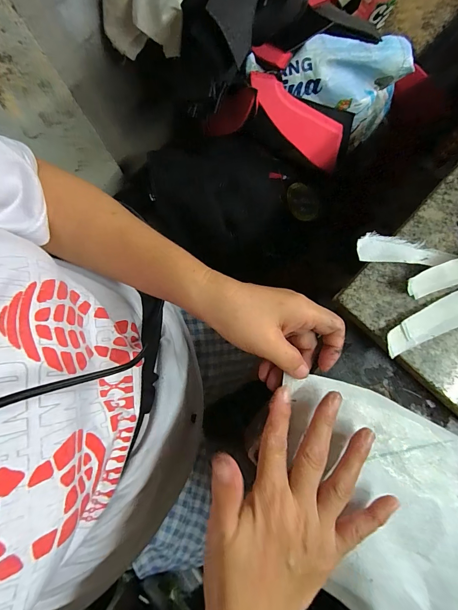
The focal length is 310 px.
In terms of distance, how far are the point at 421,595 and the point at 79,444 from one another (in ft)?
0.907

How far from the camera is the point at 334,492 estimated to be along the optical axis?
0.240 m

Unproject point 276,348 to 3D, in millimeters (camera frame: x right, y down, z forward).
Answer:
(38, 32, 249)

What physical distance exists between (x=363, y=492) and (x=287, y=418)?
0.081 metres

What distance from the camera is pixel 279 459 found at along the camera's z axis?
0.817 ft

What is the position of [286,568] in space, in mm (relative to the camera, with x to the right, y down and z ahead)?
(39, 170, 224)

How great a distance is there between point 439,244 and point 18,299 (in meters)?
0.343

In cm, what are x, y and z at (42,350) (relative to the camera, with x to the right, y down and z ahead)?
(-12.4, 2.8, 21.7)

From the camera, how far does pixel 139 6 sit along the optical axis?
1.090ft

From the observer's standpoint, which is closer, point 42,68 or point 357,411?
point 357,411

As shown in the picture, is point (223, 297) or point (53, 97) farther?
point (53, 97)

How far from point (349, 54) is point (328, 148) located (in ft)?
0.398

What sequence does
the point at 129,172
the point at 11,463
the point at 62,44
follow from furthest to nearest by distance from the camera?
1. the point at 129,172
2. the point at 62,44
3. the point at 11,463

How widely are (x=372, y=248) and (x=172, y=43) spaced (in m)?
0.350

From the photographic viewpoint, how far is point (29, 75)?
34.9 centimetres

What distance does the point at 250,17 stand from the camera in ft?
1.064

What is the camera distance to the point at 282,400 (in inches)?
10.57

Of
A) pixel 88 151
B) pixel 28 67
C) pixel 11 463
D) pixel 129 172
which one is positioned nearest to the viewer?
pixel 11 463

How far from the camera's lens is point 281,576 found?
0.222m

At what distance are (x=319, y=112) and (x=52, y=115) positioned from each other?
0.377 m

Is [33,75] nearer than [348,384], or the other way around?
[348,384]

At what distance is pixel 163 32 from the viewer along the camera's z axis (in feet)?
1.116

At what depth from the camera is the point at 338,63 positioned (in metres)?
0.392
